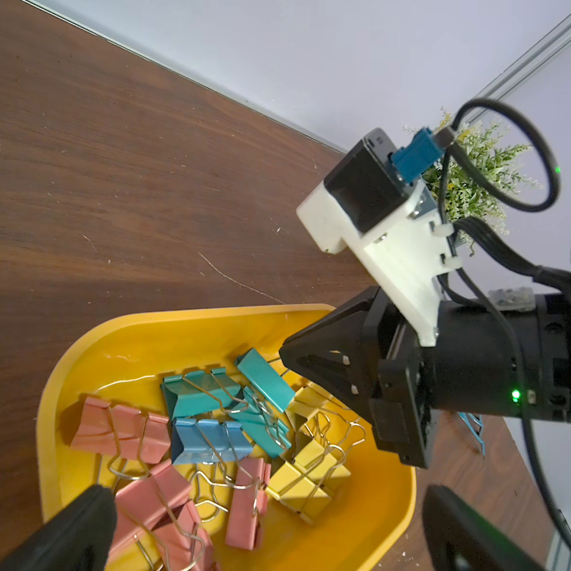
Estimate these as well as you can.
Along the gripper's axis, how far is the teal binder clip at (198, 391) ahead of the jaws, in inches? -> Looks like 4.4 in.
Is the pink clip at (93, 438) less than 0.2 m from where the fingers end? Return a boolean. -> True
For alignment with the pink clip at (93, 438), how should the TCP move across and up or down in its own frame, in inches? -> The sideways and vertical offset from the gripper's axis to the pink clip at (93, 438) is 3.8 in left and 2.1 in down.
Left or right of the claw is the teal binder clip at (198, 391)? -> I'm going with left.
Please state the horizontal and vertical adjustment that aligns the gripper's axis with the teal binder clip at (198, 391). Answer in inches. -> It's 1.8 in left and 2.3 in down in the gripper's frame.
